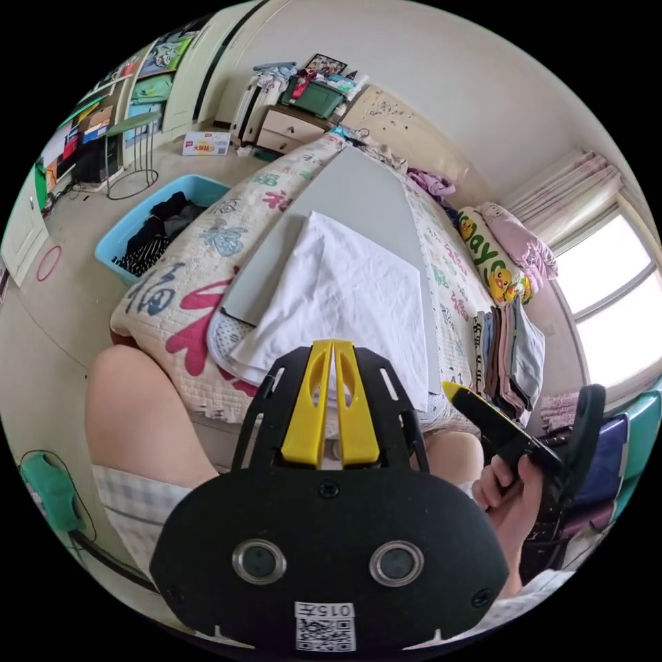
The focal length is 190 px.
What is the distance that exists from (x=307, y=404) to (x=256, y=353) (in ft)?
0.508

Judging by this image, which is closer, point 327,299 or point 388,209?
point 327,299

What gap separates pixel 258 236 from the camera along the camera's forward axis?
0.993 feet

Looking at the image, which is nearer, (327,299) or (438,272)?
(327,299)

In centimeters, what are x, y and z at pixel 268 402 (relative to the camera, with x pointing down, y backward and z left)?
(2.8, -7.9, 2.8)

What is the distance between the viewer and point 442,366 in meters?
0.438

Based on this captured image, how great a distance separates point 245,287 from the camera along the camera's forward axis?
24.1 centimetres

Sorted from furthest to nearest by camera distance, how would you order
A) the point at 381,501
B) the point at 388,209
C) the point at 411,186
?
the point at 411,186
the point at 388,209
the point at 381,501

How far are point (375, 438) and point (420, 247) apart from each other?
0.725 metres

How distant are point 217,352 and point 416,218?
991 millimetres

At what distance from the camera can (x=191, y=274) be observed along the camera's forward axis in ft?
0.697

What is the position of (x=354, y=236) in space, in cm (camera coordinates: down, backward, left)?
(-20.8, -37.0, -4.4)

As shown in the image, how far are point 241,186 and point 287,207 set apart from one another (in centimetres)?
13.6

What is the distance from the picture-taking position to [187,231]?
251mm

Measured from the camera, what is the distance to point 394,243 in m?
0.503

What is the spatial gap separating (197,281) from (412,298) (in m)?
0.401

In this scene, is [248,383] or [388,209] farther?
[388,209]

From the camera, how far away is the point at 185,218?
0.502 meters

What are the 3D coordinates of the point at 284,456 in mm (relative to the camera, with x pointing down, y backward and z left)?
(43, -61, 18)

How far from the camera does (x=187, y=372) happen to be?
0.199 meters

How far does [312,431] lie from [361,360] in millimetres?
49

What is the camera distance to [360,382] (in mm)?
90

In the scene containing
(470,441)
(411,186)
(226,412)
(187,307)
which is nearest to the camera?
(187,307)
